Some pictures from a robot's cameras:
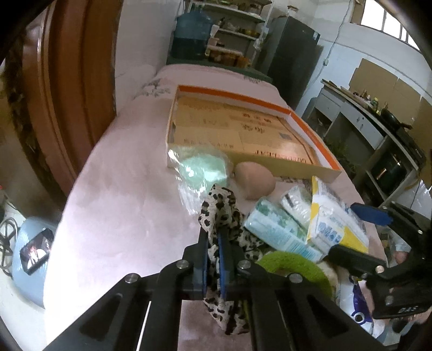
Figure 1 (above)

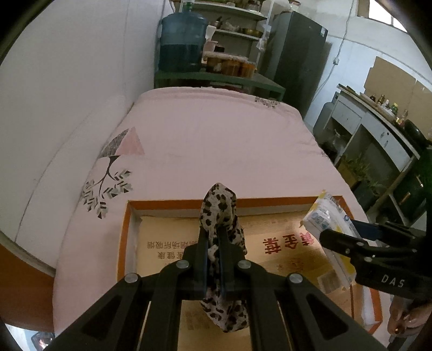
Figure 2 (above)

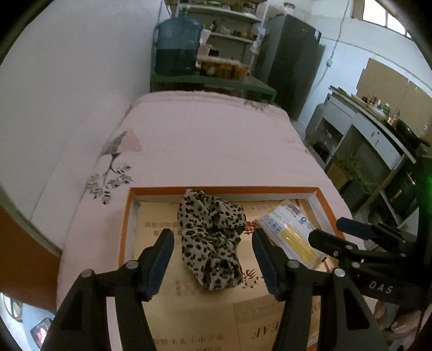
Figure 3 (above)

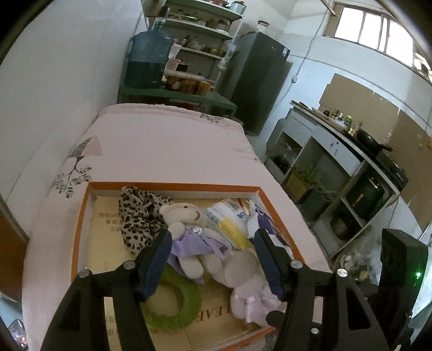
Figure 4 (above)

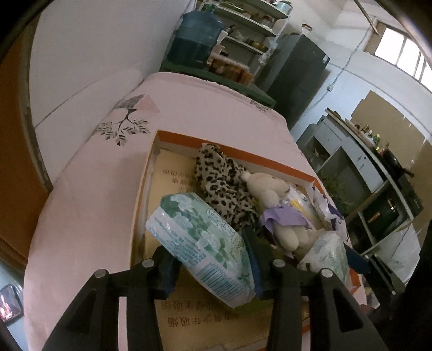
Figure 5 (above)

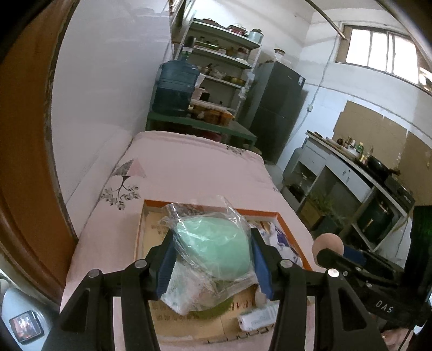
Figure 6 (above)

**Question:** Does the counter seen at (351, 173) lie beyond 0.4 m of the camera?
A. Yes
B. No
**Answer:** A

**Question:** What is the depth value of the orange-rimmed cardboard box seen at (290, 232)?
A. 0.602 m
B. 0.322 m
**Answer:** B

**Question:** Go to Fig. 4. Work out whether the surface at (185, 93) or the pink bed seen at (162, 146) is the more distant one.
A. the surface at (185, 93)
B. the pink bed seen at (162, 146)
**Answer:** A

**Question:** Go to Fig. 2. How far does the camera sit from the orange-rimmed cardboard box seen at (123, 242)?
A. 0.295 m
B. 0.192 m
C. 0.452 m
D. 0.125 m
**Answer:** D

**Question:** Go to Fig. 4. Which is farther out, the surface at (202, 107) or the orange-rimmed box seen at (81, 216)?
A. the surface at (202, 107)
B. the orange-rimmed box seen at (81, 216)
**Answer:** A

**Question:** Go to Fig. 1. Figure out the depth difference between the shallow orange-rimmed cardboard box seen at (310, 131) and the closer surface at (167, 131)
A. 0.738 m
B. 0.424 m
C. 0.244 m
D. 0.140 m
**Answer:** D

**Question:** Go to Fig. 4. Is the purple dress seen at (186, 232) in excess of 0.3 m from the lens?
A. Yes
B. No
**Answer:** B

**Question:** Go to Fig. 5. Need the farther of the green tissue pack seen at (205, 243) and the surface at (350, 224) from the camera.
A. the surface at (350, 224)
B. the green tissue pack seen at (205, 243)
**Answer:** A

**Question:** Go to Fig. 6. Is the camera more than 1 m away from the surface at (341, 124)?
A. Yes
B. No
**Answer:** A

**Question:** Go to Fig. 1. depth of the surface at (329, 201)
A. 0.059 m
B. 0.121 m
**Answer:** B

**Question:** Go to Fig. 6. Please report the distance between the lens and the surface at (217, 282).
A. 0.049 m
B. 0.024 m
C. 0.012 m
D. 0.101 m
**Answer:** D

